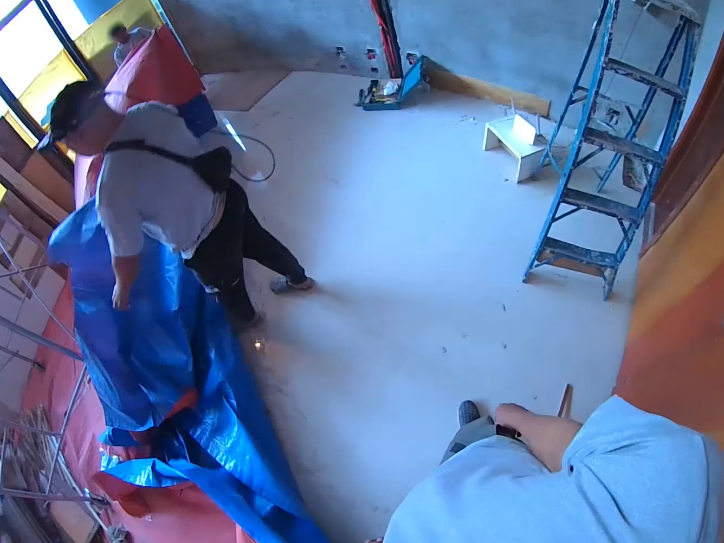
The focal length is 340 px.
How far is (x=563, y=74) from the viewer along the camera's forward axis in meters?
1.894

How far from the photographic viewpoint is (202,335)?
1.597 m

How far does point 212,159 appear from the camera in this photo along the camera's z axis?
0.957 meters

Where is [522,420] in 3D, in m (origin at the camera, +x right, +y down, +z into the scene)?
(0.339, 0.313, 0.599)

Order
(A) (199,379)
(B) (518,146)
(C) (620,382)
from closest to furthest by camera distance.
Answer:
(C) (620,382)
(A) (199,379)
(B) (518,146)

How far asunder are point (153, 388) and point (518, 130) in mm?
2542

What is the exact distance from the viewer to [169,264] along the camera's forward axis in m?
1.632

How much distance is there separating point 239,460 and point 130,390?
0.750 meters

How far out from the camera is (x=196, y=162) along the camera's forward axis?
34.77 inches

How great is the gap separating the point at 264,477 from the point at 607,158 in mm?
2483

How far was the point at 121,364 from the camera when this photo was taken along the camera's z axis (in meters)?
1.488

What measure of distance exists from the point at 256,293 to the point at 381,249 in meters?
0.799

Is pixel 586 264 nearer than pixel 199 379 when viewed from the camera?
Yes

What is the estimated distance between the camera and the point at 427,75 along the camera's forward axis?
7.966ft

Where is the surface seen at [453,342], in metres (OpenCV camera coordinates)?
(0.475, 0.370, 1.675)

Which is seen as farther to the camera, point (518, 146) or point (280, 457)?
point (518, 146)

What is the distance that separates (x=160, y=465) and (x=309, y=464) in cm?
78.3

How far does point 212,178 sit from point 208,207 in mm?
99

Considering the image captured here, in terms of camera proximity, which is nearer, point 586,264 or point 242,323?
point 586,264

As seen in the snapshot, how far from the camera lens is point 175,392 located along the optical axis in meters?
1.440

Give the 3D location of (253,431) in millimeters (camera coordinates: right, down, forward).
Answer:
(-528, 746, 1397)

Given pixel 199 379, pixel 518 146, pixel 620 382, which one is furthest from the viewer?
pixel 518 146

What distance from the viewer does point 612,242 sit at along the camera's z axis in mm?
2102
